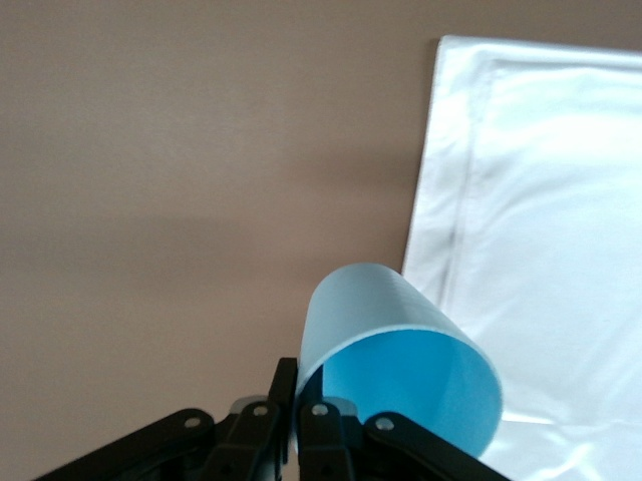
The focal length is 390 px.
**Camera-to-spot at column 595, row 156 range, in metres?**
0.348

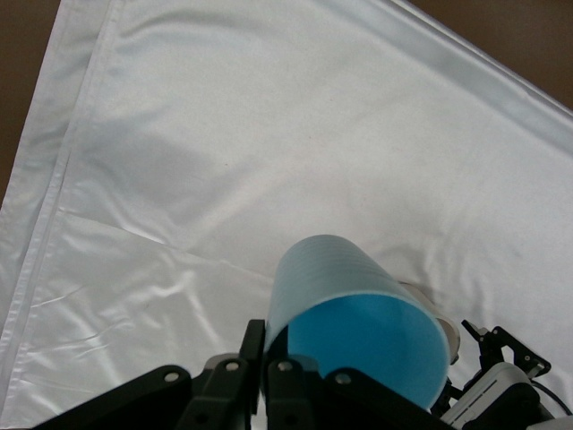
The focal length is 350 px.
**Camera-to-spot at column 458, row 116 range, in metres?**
0.416

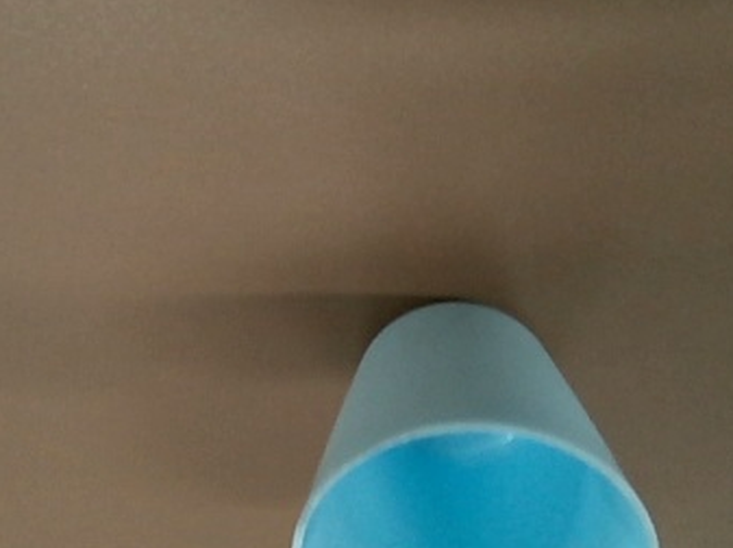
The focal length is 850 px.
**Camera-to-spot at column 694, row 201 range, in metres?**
0.234

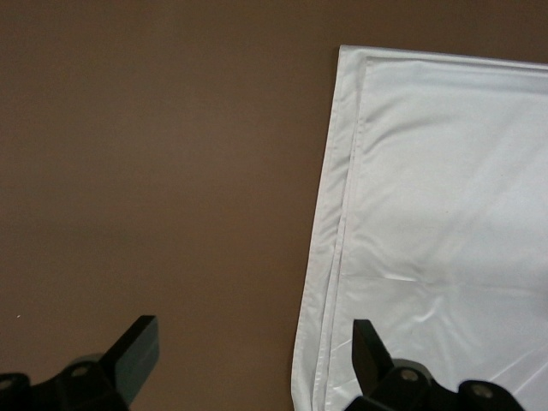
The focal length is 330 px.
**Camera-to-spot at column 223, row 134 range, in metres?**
0.555

